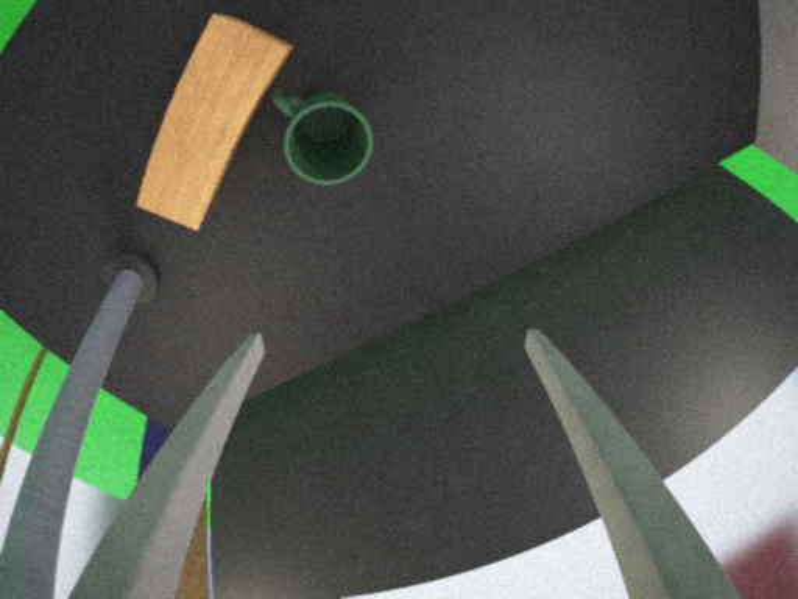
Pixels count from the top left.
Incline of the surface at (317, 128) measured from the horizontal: 0°
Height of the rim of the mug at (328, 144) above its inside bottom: 3.9 in
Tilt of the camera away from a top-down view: 44°
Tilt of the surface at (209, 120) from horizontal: 0°
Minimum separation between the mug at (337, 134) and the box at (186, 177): 0.3 in
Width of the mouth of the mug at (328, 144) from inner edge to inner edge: 2.7 in
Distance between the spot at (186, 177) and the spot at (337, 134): 6.8 in
